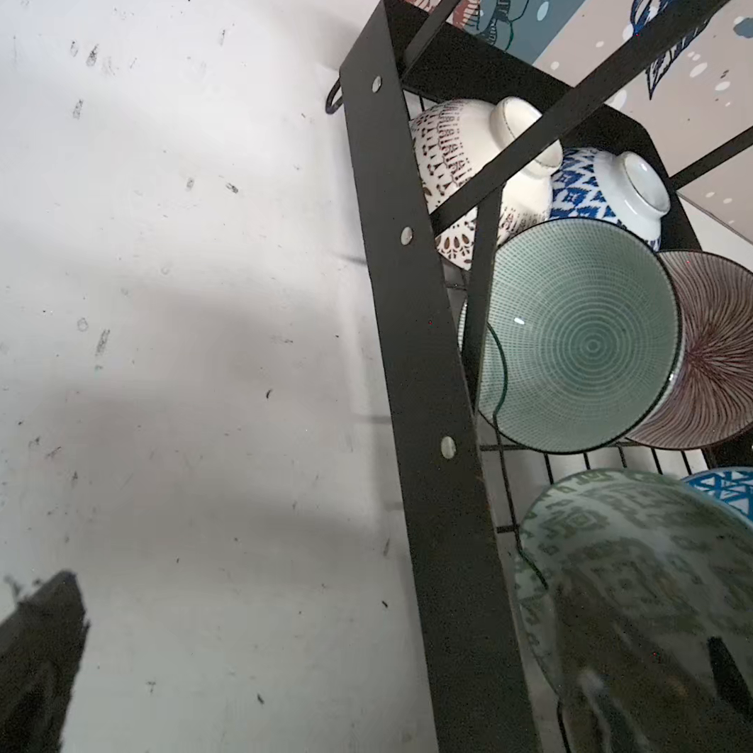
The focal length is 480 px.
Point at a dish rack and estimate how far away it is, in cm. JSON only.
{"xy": [459, 527], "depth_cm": 18.5}
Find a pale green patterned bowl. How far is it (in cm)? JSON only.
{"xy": [581, 300], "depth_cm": 25.5}
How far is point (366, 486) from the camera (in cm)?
23.7
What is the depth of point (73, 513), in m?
0.178
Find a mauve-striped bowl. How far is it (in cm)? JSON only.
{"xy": [737, 341], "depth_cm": 29.4}
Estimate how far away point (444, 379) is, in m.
0.200
